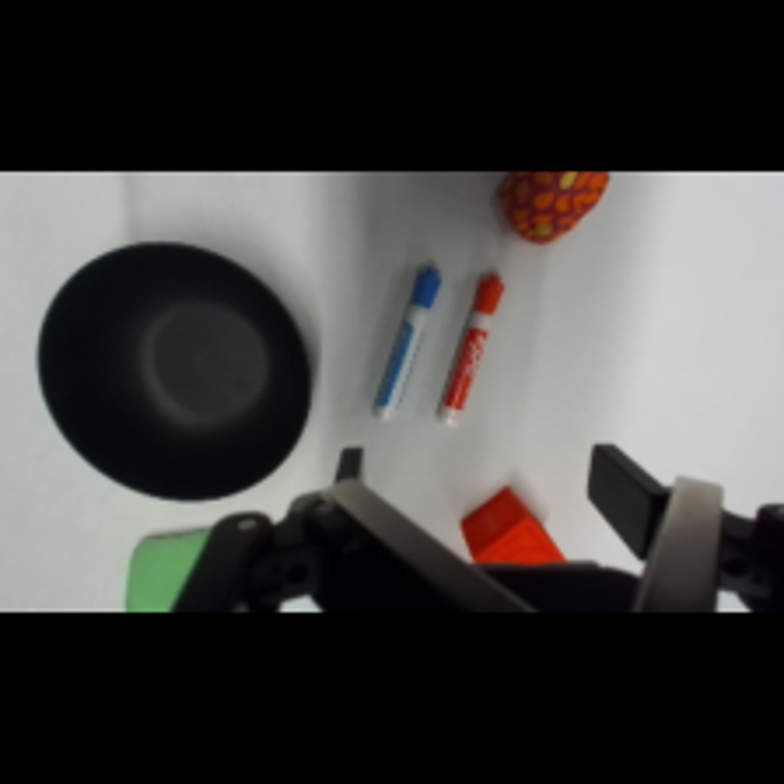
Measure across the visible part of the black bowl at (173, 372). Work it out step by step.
Actual span ≈ 17.2 cm
Edges: (77, 275), (273, 471)
Span in pixels = √((273 − 77)² + (471 − 275)²) = 277 px
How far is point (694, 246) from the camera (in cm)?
33.1
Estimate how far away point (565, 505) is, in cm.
38.1
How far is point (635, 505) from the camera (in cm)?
12.2
